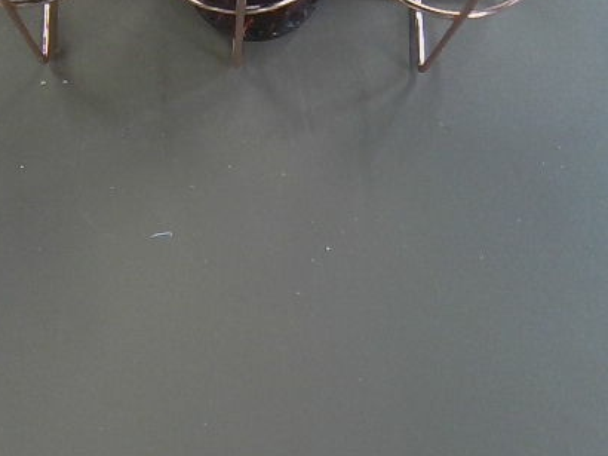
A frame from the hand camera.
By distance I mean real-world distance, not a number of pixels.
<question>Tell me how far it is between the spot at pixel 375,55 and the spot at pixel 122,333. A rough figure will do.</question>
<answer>Around 18cm</answer>
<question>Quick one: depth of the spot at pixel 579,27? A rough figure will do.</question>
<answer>Around 36cm</answer>
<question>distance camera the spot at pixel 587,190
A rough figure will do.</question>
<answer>Around 35cm</answer>
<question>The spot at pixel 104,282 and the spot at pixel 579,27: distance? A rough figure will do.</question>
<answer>Around 27cm</answer>
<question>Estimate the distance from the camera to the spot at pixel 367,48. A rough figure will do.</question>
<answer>Around 35cm</answer>
